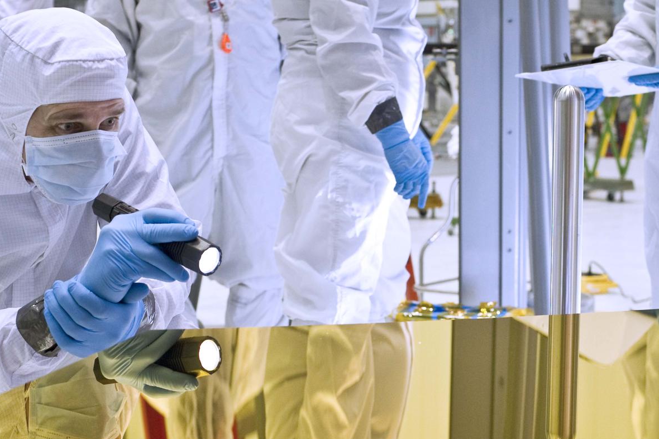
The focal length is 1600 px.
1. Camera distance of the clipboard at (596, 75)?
Around 102.2 in.
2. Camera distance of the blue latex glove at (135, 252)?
Around 87.7 in.
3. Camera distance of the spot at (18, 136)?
Around 93.4 in.
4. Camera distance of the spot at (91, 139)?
Around 94.4 in.
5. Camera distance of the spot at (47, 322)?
Around 89.9 in.
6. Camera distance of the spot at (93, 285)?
Around 88.4 in.
